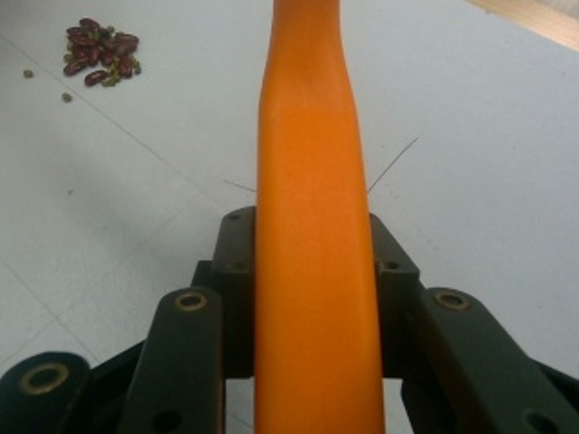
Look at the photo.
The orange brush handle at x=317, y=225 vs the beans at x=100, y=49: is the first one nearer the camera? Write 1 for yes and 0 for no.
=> 1
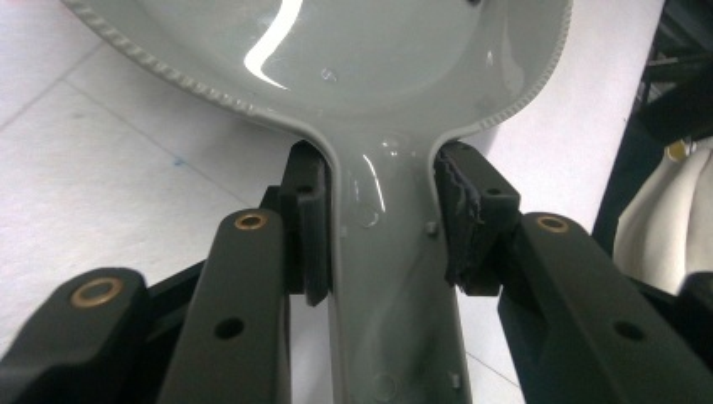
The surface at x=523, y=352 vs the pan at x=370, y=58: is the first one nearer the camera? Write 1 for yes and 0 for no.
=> 1
